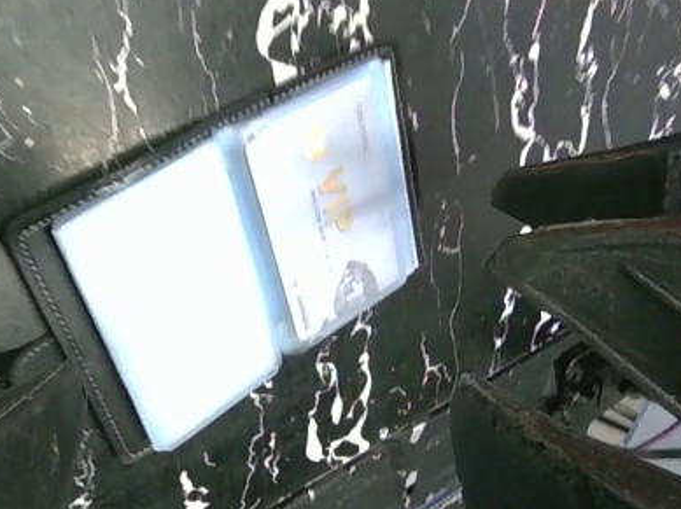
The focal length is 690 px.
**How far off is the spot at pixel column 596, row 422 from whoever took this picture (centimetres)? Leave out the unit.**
50.1

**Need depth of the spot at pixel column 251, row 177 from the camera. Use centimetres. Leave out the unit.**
23.3

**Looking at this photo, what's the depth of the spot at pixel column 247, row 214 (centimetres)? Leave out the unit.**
23.6

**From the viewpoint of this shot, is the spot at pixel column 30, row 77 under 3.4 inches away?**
no

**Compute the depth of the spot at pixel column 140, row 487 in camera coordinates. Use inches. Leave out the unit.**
10.0

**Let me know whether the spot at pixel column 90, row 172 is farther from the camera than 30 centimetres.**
no

